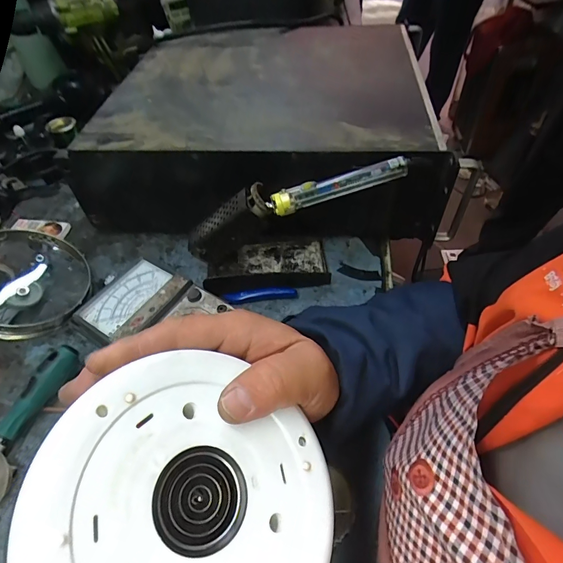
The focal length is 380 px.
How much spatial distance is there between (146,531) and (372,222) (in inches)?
17.24

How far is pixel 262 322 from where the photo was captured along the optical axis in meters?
0.238

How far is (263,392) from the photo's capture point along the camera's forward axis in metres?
0.195

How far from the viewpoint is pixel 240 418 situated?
0.193 metres

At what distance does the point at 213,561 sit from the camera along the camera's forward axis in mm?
166

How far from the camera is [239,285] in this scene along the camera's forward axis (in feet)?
1.537

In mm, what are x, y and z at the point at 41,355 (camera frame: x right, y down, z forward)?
(-289, 89, 453)

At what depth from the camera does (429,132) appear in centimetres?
45.8

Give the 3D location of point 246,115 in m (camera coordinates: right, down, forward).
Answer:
(-0.046, -0.215, 0.490)

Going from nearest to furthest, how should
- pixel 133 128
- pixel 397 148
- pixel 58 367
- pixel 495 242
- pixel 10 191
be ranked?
pixel 58 367
pixel 397 148
pixel 133 128
pixel 10 191
pixel 495 242

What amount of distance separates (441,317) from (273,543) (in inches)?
9.61

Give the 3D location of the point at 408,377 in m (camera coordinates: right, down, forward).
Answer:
(0.102, 0.077, 0.303)

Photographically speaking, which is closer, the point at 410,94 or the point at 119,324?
the point at 119,324

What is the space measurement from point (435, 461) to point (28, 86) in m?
1.142

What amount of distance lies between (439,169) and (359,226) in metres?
0.136

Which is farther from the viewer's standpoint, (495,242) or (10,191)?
(495,242)

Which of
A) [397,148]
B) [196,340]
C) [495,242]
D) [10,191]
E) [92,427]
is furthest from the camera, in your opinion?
[495,242]

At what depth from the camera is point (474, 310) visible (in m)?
0.337

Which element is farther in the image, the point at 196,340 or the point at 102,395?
the point at 196,340

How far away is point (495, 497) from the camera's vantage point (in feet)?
0.500

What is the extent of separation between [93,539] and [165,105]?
0.521 metres

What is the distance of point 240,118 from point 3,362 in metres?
0.415

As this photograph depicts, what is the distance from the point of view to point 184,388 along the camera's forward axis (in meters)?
0.197
